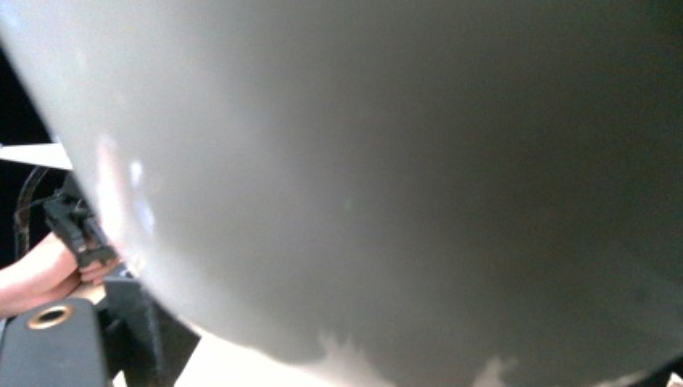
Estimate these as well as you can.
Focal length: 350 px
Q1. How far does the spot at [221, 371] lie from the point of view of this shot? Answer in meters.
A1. 0.327 meters

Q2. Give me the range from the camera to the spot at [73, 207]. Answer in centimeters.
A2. 35.2 centimeters

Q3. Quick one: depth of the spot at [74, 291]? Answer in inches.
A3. 15.7 inches

